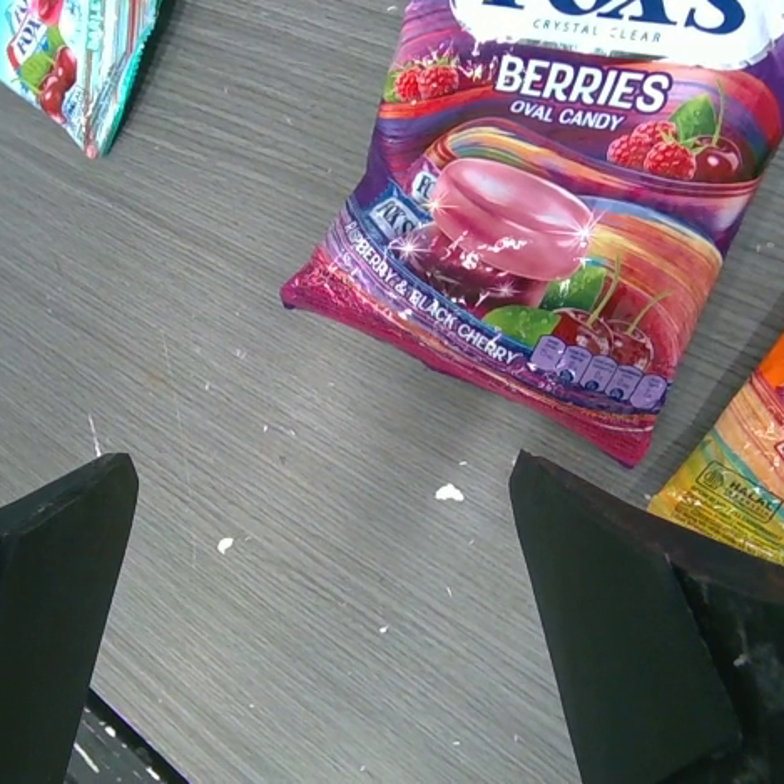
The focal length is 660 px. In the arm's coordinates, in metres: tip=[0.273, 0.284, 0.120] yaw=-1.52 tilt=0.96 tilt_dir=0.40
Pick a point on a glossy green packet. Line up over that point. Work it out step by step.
Glossy green packet: pixel (62, 40)
Where the gripper would land: (450, 439)
Error right in the picture ≈ -0.170 m
Error up in the picture ≈ 0.177 m
Picture right, in the arm's axes = (cos(yaw), sin(yaw)) = (cos(-1.52), sin(-1.52)) = (0.051, -0.999)
Picture up, in the arm's axes = (-sin(yaw), cos(yaw)) = (0.999, 0.051)
Move = error right · picture right + error up · picture up = -0.170 · (0.051, -0.999) + 0.177 · (0.999, 0.051) = (0.168, 0.179) m
New position = tip + move = (0.273, 0.284) + (0.168, 0.179) = (0.441, 0.463) m
Distance to move = √(0.168² + 0.179²) = 0.245 m
Already lined up (within 0.02 m)? 0.245 ≥ 0.02, so no
